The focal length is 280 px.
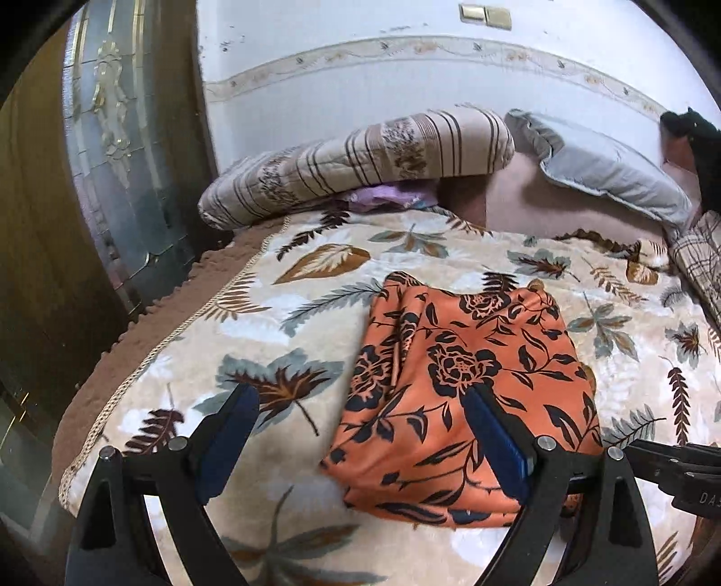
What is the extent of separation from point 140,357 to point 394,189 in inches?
22.21

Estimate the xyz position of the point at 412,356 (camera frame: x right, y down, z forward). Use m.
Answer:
(0.043, 0.038, 0.219)

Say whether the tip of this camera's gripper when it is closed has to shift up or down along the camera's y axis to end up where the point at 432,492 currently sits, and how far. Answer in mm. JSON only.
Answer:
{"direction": "down", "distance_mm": 78}

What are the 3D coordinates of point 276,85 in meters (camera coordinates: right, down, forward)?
(-0.300, -0.811, 0.725)

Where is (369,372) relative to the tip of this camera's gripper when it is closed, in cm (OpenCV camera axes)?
(0.9, 2.1, 11.0)

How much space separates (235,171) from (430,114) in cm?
48.8

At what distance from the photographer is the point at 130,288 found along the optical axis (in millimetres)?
627

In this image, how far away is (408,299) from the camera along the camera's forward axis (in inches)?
11.29

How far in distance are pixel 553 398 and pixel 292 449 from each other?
9.14 inches

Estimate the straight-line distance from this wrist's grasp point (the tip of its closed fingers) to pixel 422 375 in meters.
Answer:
0.089

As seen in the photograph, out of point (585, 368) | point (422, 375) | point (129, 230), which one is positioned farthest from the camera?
point (129, 230)

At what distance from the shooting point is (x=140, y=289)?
66.8 centimetres

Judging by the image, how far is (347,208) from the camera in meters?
0.600

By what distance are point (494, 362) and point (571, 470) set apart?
7.25 inches

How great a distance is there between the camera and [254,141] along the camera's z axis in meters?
0.878

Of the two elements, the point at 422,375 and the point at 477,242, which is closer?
the point at 422,375

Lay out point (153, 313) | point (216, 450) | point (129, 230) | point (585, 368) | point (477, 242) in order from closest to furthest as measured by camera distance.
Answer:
point (216, 450)
point (585, 368)
point (153, 313)
point (477, 242)
point (129, 230)

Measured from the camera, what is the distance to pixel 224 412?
0.282ft

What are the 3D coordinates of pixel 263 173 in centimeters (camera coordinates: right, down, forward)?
(-20.6, -29.5, 52.2)

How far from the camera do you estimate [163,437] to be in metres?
0.215

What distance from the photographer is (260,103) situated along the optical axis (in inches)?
30.47

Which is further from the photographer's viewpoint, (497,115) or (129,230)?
(129,230)

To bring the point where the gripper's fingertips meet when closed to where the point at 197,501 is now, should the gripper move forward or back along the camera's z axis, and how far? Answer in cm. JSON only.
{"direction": "back", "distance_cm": 8.4}

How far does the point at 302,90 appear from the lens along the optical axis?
72.7 cm

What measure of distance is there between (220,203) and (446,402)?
25.91 inches

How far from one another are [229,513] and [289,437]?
0.093 m

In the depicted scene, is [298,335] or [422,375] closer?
[422,375]
